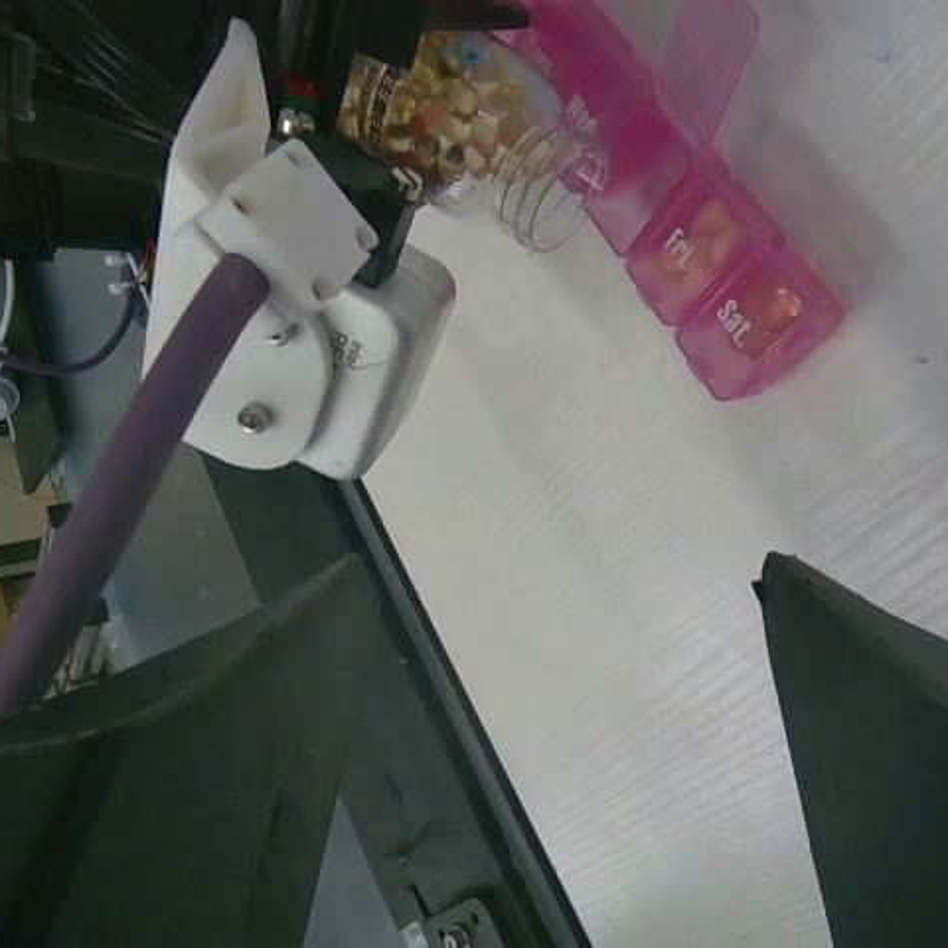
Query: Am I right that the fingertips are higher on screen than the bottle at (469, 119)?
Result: no
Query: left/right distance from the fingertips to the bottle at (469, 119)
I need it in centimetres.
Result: left 2.8 centimetres
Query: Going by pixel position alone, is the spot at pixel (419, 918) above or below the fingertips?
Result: below
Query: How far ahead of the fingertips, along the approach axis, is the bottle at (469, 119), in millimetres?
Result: 133 millimetres
